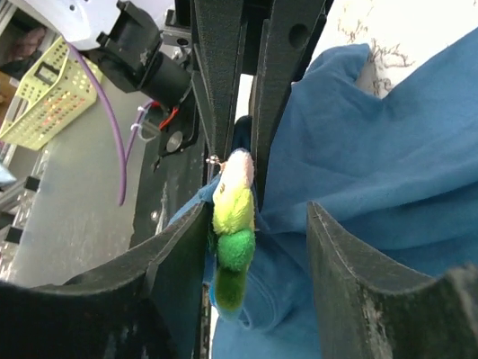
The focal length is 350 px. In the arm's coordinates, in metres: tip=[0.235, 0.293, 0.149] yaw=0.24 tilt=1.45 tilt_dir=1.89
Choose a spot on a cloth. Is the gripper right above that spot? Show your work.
Cloth: at (435, 171)
Spot straight below the gripper: (259, 211)
Offset right in the image ≈ 0.060 m
Offset up in the image ≈ 0.047 m
Image right, in the arm's axes = (cos(yaw), sin(yaw)) = (cos(0.24), sin(0.24)) = (0.971, 0.238)
Image up, in the arm's axes = (-sin(yaw), cos(yaw)) = (-0.238, 0.971)
Move = offset right × image right + offset up × image up = 0.060 × (0.971, 0.238) + 0.047 × (-0.238, 0.971) = (0.047, 0.060) m
Goal = tip + move = (0.235, 0.293) + (0.047, 0.060) = (0.282, 0.353) m
Length of the move = √(0.047² + 0.060²) = 0.076 m
Lined up (within 0.02 m)? 0.076 ≥ 0.02, so no
